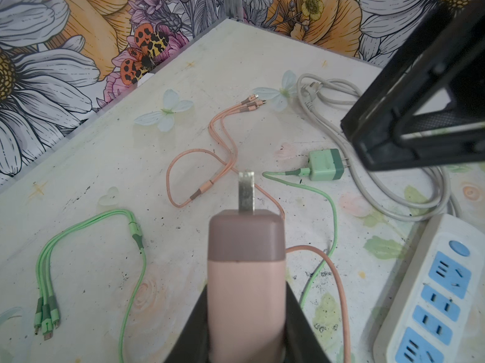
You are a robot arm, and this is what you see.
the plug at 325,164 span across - 5.0 cm.
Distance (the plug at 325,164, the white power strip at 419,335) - 20.0 cm.
